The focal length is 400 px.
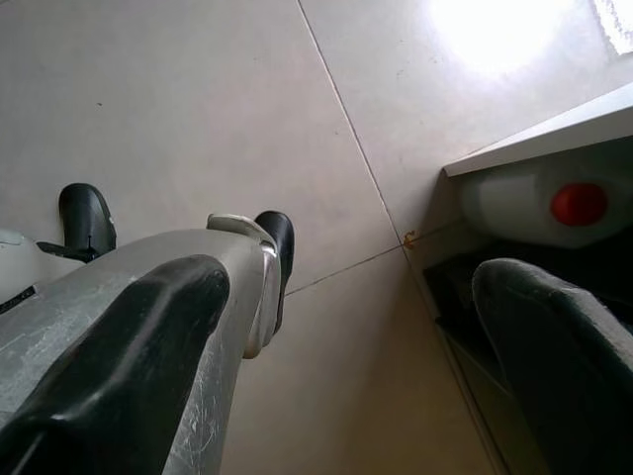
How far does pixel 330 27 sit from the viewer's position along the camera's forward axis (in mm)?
625

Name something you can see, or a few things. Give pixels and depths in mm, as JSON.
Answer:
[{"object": "red cap", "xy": [580, 204], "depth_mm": 418}]

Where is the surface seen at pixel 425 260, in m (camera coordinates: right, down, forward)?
(0.179, 0.043, 0.658)

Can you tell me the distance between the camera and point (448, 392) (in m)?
0.686

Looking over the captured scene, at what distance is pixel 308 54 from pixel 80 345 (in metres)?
0.640

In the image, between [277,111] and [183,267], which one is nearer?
[183,267]

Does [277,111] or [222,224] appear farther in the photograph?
[277,111]

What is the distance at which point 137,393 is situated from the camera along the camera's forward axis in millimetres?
60

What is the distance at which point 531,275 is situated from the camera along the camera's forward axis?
0.278 feet

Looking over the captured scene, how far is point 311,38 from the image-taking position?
2.053 ft

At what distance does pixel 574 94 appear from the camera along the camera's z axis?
25.28 inches

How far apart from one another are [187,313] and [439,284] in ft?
1.929

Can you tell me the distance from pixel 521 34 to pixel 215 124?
508mm

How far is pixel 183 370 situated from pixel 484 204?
1.786 feet

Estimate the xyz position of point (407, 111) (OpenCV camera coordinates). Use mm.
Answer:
(146, -196, 638)

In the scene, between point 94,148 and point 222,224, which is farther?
point 94,148

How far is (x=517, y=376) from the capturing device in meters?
0.085

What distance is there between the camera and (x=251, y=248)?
0.771 feet
